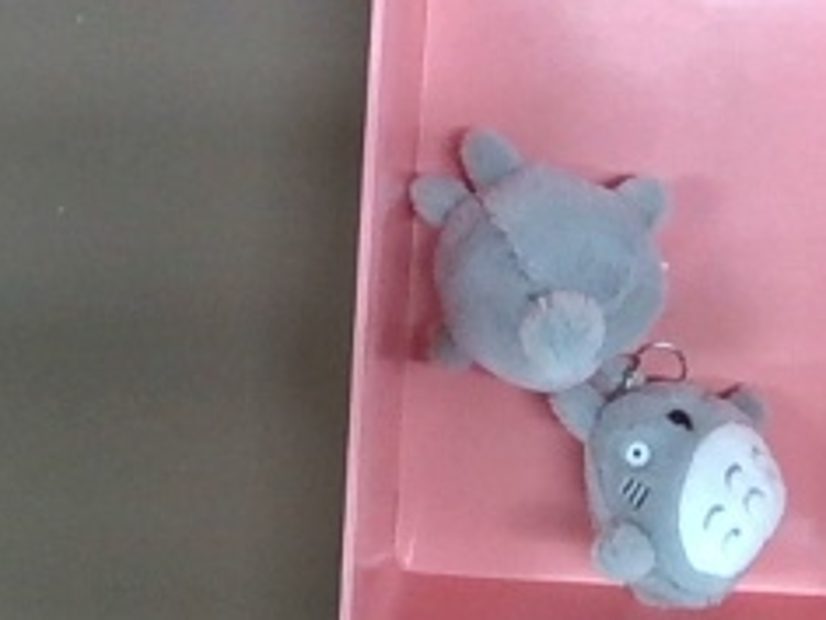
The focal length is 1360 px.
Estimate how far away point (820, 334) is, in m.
0.61
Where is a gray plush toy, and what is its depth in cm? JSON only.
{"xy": [551, 264], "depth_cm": 52.5}
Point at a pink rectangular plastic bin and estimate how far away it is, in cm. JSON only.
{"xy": [813, 71], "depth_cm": 58.8}
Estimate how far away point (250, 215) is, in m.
0.59
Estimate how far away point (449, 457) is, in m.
0.61
